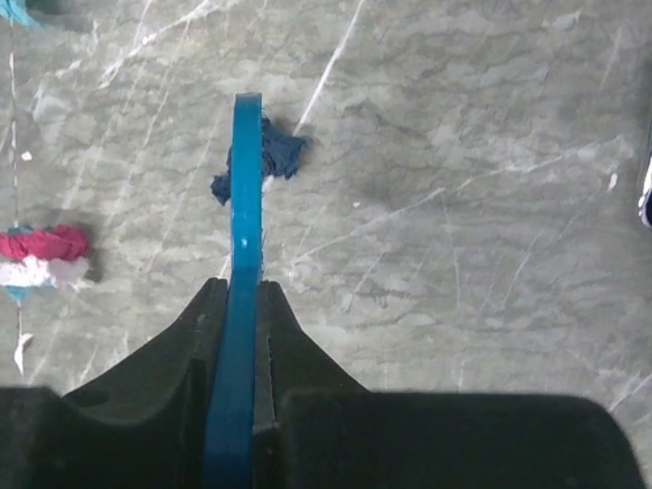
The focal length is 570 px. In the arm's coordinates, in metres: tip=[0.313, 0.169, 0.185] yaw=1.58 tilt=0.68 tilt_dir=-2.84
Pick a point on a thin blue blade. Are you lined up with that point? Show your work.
Thin blue blade: at (225, 471)
Going straight down, the gripper lands at: (329, 181)
Gap right in the picture ≈ 0.014 m (measured parallel to the ground, though from here the point appears left of the landing spot)
Gap up in the picture ≈ -0.007 m
Picture right, in the arm's axes = (cos(yaw), sin(yaw)) = (cos(1.58), sin(1.58)) = (-0.009, 1.000)
Picture up, in the arm's axes = (-sin(yaw), cos(yaw)) = (-1.000, -0.009)
Move = gap right × picture right + gap up × picture up = 0.014 × (-0.009, 1.000) + (-0.007) × (-1.000, -0.009) = (0.007, 0.014) m
Goal = tip + move = (0.313, 0.169) + (0.007, 0.014) = (0.320, 0.183) m
Distance to move = √(0.007² + 0.014²) = 0.016 m
Lined up (within 0.02 m)? 0.016 < 0.02, so yes
